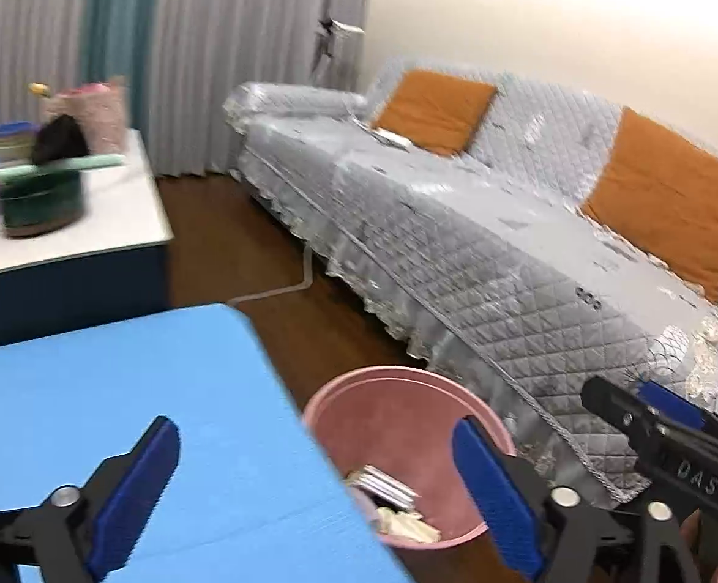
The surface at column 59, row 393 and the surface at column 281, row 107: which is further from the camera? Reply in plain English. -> Between the surface at column 59, row 393 and the surface at column 281, row 107, the greater distance from the camera belongs to the surface at column 281, row 107.
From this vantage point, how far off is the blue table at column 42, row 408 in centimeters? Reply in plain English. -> The image puts the blue table at column 42, row 408 at a depth of 25.8 centimeters.
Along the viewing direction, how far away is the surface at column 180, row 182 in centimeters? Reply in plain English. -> The surface at column 180, row 182 is at a depth of 195.5 centimeters.
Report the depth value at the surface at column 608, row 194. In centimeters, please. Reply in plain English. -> From the lens, the surface at column 608, row 194 is about 89.1 centimeters away.
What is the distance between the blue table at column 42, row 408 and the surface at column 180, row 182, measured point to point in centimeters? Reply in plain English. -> Measured in 3D, the distance from the blue table at column 42, row 408 to the surface at column 180, row 182 is 199.2 centimeters.
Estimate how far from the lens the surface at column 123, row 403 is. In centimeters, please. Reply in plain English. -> The depth at the surface at column 123, row 403 is 29.9 centimeters.
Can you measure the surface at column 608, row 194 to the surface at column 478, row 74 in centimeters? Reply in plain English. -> The distance from the surface at column 608, row 194 to the surface at column 478, row 74 is 80.7 centimeters.
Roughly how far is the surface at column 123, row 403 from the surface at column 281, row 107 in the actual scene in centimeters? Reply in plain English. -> The estimated distance from the surface at column 281, row 107 to the surface at column 123, row 403 is 167.1 centimeters.
